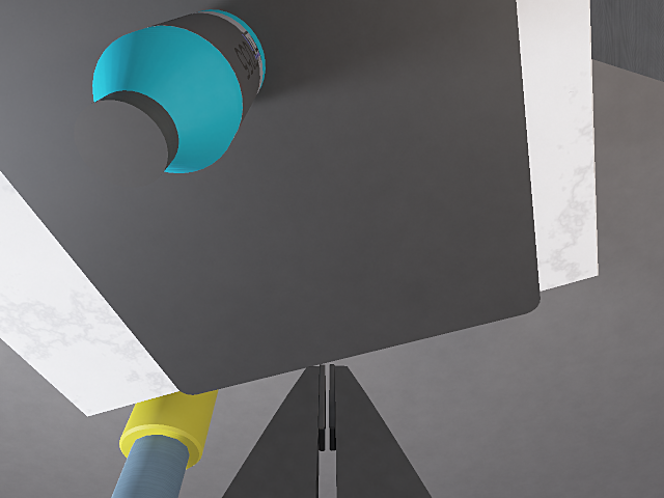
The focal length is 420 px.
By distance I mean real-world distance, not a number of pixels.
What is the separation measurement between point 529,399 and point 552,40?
1478 millimetres

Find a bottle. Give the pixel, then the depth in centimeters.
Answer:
(169,98), 15.4 centimeters

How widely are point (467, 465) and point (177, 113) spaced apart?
74.13 inches

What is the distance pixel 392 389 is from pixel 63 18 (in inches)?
54.17

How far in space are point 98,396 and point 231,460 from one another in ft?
4.492

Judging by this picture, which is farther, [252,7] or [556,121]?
[556,121]

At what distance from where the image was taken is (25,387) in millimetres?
1393

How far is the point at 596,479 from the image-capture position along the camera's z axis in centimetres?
176.9

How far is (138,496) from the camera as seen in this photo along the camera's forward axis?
0.398m

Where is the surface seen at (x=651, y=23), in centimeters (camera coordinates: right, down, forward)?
(46.8, -33.1, 62.4)

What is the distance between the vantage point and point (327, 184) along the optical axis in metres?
0.321

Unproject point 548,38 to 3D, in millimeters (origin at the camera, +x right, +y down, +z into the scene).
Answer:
(138, -134, 270)

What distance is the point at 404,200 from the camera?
330 mm

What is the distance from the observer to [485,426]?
5.107ft

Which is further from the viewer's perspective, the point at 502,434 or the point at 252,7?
the point at 502,434

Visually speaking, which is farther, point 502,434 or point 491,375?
point 502,434

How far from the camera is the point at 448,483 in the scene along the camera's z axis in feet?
5.793

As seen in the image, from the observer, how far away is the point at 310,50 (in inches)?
10.66
